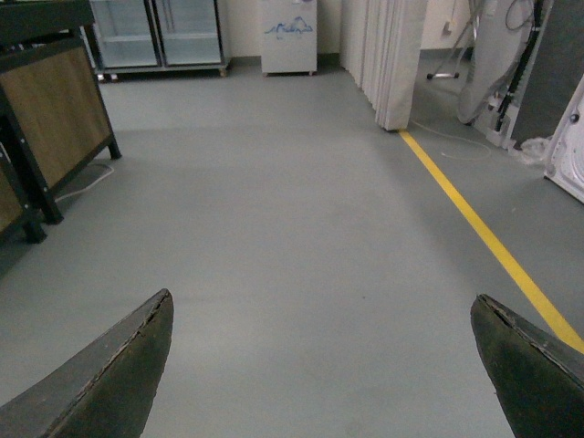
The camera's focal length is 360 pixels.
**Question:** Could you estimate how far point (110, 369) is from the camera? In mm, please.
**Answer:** The estimated depth of point (110, 369) from the camera is 71 millimeters.

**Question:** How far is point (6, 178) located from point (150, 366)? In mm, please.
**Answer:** From point (6, 178) to point (150, 366) it is 1397 millimeters.

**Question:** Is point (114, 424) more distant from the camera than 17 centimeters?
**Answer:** No

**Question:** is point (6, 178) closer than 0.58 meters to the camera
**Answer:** No

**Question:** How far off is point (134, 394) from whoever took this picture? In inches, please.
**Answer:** The depth of point (134, 394) is 3.1 inches.

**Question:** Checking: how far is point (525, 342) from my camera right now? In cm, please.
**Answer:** The z-distance from the camera to point (525, 342) is 7.9 centimeters.

